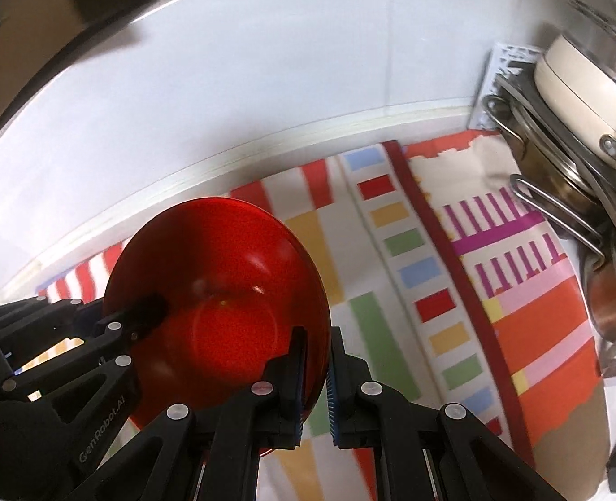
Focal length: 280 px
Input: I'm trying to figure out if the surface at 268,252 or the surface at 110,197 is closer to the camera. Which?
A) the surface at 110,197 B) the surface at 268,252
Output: B
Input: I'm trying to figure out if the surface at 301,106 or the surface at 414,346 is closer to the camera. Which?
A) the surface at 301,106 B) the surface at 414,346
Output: B
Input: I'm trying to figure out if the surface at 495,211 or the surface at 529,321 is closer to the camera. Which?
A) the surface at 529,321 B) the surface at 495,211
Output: A
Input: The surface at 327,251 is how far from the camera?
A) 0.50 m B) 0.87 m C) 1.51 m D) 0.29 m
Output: D
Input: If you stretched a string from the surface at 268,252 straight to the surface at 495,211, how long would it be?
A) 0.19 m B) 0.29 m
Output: B
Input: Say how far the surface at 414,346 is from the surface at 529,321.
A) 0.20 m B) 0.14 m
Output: B
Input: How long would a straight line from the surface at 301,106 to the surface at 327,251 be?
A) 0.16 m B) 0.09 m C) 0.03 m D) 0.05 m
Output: A
